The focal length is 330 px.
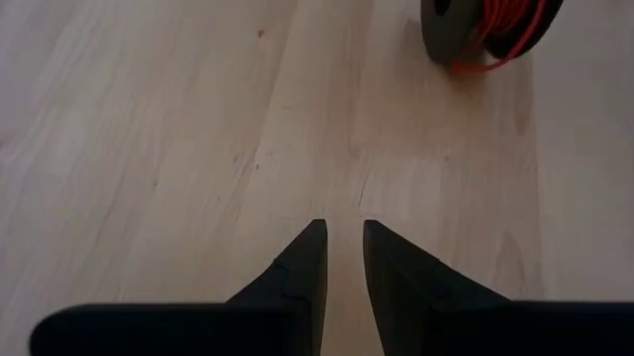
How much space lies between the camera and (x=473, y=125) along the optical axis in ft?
0.518

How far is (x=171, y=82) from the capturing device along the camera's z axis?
17.1 cm

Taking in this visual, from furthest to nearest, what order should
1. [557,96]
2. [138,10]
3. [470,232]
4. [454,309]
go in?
[138,10] → [557,96] → [470,232] → [454,309]

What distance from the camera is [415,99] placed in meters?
0.164

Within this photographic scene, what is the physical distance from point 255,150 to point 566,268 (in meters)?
0.142

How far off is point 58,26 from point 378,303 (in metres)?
0.228

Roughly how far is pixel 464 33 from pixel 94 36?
197 mm

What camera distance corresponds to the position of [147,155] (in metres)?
0.157

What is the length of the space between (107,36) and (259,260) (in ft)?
0.512

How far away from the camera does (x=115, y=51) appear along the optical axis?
0.180 meters

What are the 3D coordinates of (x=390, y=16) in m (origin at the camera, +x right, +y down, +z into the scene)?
(0.041, -0.090, 0.183)

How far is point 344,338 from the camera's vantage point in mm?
127

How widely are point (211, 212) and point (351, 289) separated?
0.069 m

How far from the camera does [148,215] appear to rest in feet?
0.480

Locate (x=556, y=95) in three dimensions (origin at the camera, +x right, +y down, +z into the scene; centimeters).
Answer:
(11.9, -4.1, 16.2)

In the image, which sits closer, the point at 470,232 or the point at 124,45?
the point at 470,232

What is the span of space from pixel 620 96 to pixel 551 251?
91 millimetres

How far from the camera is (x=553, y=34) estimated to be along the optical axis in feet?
0.577

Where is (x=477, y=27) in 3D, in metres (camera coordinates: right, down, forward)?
(0.071, -0.067, 0.145)

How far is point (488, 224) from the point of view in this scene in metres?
0.141

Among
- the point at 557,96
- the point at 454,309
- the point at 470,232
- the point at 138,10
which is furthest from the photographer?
the point at 138,10

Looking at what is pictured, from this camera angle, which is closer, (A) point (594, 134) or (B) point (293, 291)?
(B) point (293, 291)

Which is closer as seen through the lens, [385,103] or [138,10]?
[385,103]
